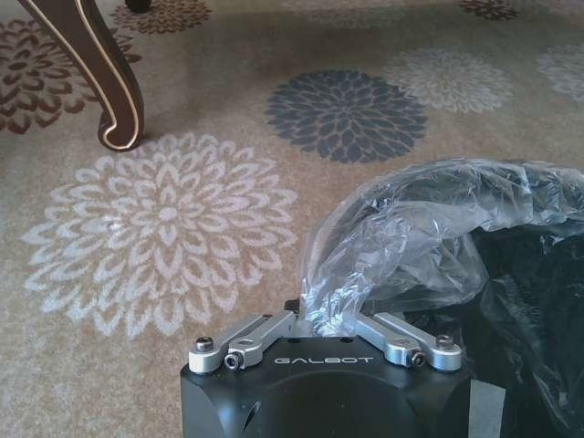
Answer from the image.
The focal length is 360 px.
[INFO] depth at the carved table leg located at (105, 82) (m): 0.618
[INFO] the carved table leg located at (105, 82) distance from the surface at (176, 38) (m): 0.519
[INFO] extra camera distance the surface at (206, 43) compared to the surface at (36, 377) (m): 0.584
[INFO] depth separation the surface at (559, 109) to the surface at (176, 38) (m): 0.149
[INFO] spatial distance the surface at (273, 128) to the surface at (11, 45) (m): 0.799
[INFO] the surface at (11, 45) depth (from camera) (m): 0.974
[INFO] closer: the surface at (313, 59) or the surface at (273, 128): surface at (273, 128)
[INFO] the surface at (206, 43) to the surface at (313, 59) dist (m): 0.317
